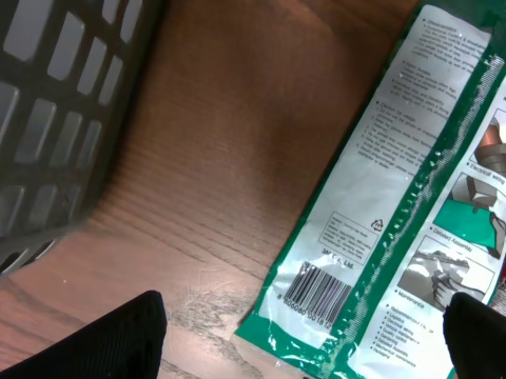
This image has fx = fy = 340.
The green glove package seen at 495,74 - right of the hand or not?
yep

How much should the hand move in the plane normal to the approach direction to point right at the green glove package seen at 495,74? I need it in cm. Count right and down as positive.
(12.8, -4.4)

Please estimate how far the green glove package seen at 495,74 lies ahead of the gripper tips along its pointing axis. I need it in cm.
16.3

